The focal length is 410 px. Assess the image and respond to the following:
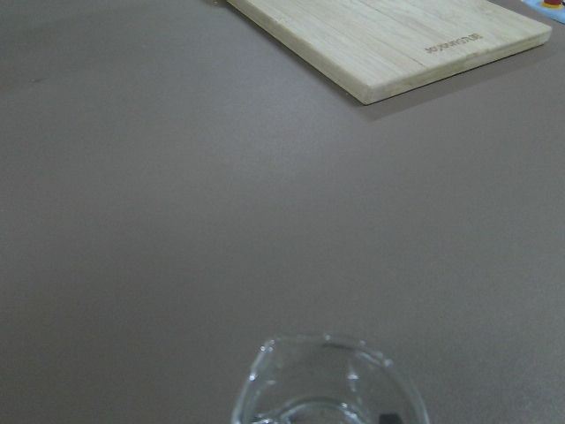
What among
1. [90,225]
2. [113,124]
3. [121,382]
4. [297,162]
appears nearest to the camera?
[121,382]

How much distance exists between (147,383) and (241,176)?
140mm

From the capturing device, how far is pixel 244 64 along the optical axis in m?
0.38

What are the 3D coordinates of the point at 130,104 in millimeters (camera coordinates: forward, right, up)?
(328, -123, 85)

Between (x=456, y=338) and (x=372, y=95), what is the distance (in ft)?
0.67

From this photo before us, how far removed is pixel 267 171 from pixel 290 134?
0.04 meters

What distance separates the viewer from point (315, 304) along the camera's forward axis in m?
0.21

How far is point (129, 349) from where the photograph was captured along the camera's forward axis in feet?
0.62

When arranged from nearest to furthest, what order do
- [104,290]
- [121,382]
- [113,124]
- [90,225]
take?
[121,382] < [104,290] < [90,225] < [113,124]

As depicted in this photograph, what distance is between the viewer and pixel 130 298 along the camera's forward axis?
20.6cm

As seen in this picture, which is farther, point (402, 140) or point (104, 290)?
point (402, 140)

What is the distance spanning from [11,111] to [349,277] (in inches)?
11.43

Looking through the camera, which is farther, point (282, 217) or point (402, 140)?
point (402, 140)

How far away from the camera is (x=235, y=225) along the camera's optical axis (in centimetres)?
24.1

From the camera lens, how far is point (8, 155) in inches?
11.08

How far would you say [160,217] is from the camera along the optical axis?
245 millimetres

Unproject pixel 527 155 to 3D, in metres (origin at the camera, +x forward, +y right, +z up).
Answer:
(0.293, 0.175, 0.040)

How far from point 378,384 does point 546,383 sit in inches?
3.01

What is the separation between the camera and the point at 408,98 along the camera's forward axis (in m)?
0.34

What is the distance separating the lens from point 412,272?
22.1cm

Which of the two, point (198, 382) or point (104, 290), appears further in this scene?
point (104, 290)

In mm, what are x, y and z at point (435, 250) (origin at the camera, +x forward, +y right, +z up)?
(231, 86, -23)

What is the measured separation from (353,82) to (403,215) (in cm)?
13.7
